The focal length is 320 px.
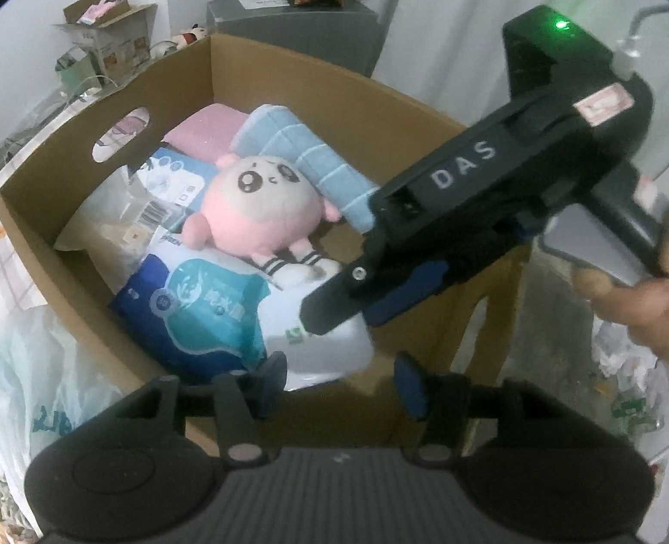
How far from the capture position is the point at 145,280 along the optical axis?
208mm

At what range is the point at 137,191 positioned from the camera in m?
0.245

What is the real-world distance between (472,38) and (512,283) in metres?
1.053

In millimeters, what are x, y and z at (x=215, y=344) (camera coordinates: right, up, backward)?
(-77, -46, -193)

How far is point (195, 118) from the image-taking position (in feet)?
0.989

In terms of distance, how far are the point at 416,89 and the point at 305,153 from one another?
105.6 cm

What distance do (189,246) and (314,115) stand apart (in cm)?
19.7

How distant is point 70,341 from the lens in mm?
131

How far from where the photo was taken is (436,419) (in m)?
0.072

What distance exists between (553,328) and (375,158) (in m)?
1.108

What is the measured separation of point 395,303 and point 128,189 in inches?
9.92

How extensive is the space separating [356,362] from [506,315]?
0.335ft

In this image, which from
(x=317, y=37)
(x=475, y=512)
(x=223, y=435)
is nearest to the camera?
(x=475, y=512)

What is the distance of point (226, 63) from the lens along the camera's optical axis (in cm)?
29.2

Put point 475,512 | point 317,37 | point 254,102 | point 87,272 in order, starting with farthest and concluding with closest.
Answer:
point 317,37
point 254,102
point 87,272
point 475,512

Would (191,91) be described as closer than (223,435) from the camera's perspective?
No

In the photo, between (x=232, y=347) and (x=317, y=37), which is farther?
(x=317, y=37)

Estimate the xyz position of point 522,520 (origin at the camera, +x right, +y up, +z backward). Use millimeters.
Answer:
(30, -40, -33)

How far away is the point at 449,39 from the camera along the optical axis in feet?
2.708

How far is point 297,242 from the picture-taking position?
0.243 m

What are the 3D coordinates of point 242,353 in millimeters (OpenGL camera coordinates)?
(-59, -52, -197)

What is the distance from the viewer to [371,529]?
37 millimetres

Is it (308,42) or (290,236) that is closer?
(290,236)
